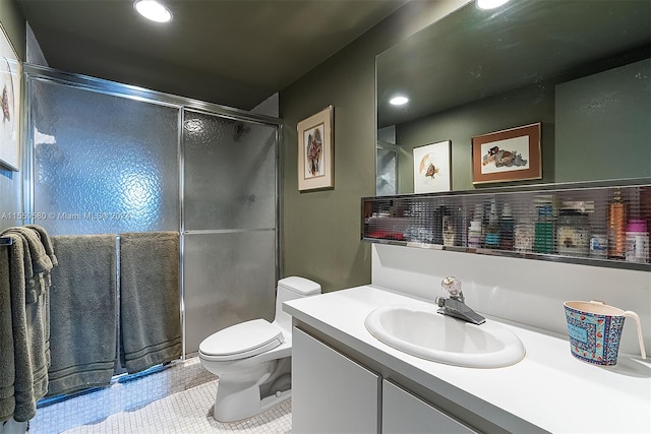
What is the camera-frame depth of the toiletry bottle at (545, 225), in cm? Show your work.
Edge pixels: (546, 197), (543, 253)
Actual size across the line of sight ~ 18.8 cm
Apparent size = sqrt((546 - 543)**2 + (253 - 197)**2) = 56 px
Focal length ~ 280 px
Depth = focal length * actual size / apparent size = 280 * 18.8 / 56 = 94.0 cm
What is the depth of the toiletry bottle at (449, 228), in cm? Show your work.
Edge pixels: (450, 214), (449, 246)
Actual size across the line of sight ~ 13.5 cm
Apparent size = sqrt((450 - 449)**2 + (246 - 214)**2) = 32 px
Depth = focal length * actual size / apparent size = 280 * 13.5 / 32 = 118.1 cm
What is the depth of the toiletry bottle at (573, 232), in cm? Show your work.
Edge pixels: (573, 208), (573, 256)
Actual size across the line of sight ~ 14.9 cm
Apparent size = 256 - 208 = 48 px
Depth = focal length * actual size / apparent size = 280 * 14.9 / 48 = 86.9 cm
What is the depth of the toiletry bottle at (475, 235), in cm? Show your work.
Edge pixels: (474, 218), (474, 248)
Actual size across the line of sight ~ 11.6 cm
Apparent size = 248 - 218 = 30 px
Depth = focal length * actual size / apparent size = 280 * 11.6 / 30 = 108.3 cm
